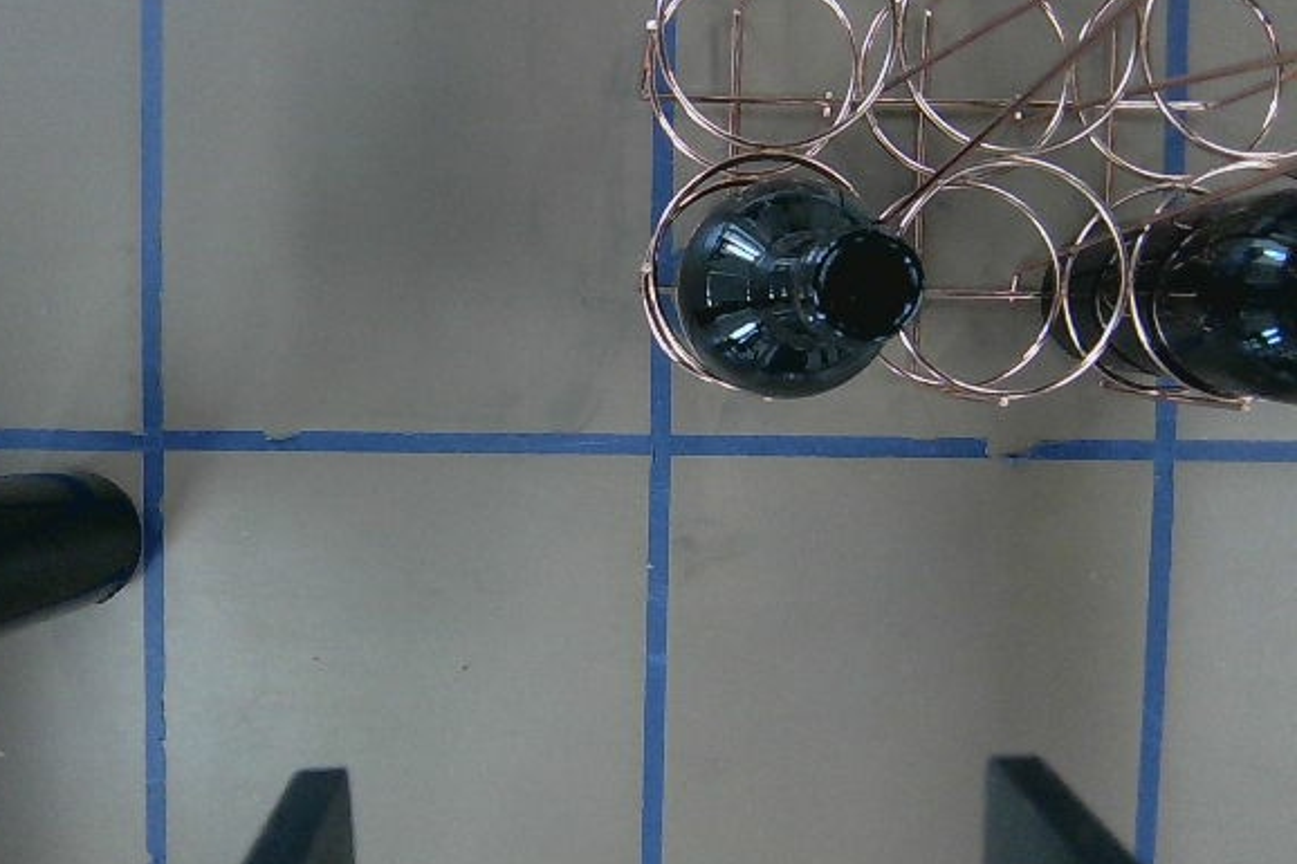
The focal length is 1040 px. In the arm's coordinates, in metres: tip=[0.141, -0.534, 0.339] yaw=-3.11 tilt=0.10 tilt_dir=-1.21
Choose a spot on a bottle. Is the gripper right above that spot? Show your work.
Bottle: pixel (795, 290)
Where the gripper would land: (636, 528)
Error right in the picture ≈ 0.038 m
Error up in the picture ≈ 0.087 m
Picture right, in the arm's axes = (cos(yaw), sin(yaw)) = (cos(-3.11), sin(-3.11)) = (-1.000, -0.032)
Picture up, in the arm's axes = (-sin(yaw), cos(yaw)) = (0.032, -1.000)
Move = error right · picture right + error up · picture up = 0.038 · (-1.000, -0.032) + 0.087 · (0.032, -1.000) = (-0.035, -0.088) m
Target = tip + move = (0.141, -0.534) + (-0.035, -0.088) = (0.106, -0.622) m
Distance to move = √((-0.035)² + (-0.088)²) = 0.095 m
Lined up (within 0.02 m)? 0.095 ≥ 0.02, so no
